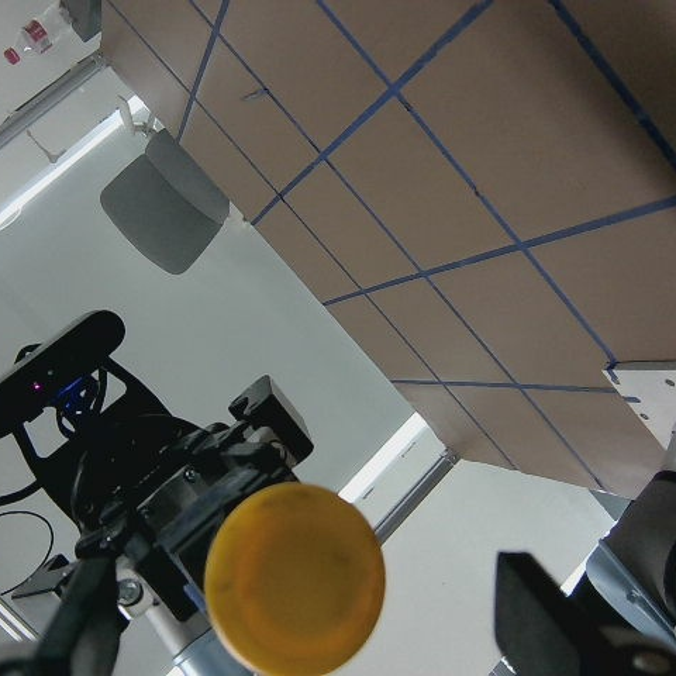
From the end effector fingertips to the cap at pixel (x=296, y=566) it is 2.9 centimeters.
